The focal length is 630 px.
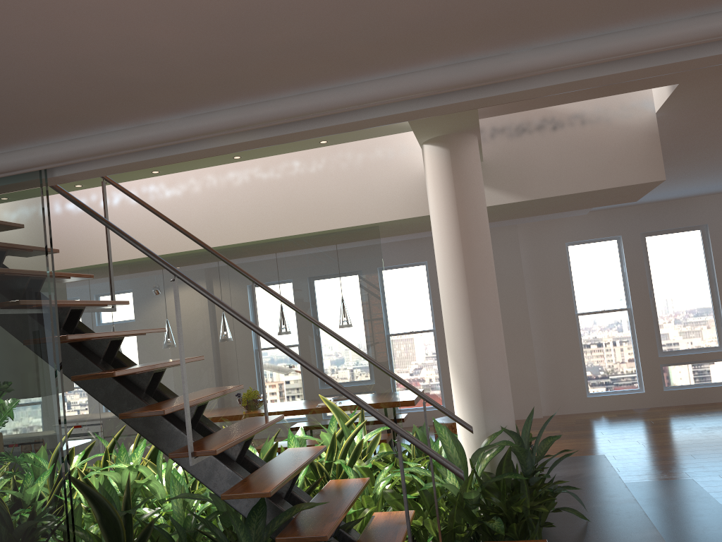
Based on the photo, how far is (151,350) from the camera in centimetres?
488

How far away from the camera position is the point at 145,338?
489cm

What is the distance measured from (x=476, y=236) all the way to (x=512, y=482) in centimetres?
130

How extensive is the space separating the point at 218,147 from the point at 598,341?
24.7 feet

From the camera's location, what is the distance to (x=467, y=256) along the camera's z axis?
3.43 m

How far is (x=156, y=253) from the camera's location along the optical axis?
15.6 feet

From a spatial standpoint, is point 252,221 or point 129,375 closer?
point 129,375

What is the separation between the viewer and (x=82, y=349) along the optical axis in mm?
2815

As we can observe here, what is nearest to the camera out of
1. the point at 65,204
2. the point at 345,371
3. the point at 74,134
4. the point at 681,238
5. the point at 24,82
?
the point at 24,82

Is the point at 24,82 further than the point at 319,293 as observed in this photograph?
No

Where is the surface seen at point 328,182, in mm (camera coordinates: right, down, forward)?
(-230, -634, 4481)

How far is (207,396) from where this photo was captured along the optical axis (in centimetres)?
277

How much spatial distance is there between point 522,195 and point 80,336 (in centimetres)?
286

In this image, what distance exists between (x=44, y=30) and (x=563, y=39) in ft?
4.52

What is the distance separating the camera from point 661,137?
4.74 metres

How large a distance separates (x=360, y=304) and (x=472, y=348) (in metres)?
1.30

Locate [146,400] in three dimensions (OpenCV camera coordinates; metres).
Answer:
(-0.94, 0.56, 2.73)

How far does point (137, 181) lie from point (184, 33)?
354 centimetres

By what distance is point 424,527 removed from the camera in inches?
123

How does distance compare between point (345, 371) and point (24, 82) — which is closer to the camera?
point (24, 82)

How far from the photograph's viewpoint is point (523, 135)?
13.8ft

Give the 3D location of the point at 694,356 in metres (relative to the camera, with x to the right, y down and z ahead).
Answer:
(4.39, 1.13, 8.24)

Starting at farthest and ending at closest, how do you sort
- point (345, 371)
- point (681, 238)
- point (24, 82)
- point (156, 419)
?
point (681, 238) > point (345, 371) > point (156, 419) > point (24, 82)
